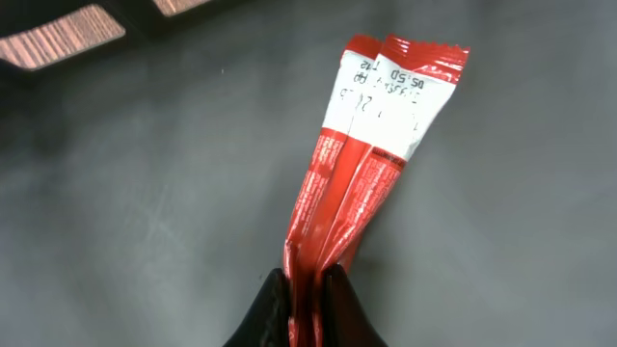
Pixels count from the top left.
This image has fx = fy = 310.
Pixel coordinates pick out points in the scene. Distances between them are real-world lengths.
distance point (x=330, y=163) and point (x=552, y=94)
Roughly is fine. Roughly 9 cm.
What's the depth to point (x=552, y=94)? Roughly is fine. Roughly 12 cm.
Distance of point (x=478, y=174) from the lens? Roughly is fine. Roughly 12 cm.
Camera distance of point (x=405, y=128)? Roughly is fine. Roughly 10 cm.
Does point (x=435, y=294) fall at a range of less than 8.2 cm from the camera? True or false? False.
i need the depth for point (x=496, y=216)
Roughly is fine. Roughly 12 cm.
